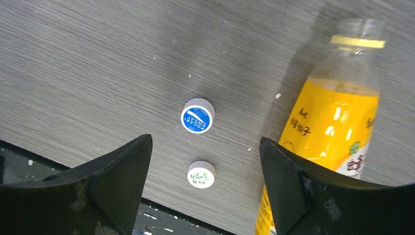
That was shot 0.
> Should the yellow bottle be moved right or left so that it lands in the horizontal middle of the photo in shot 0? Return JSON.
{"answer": "left"}
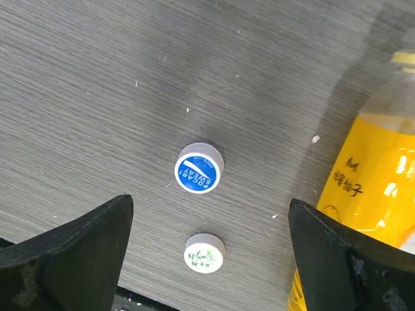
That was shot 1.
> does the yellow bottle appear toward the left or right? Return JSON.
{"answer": "right"}
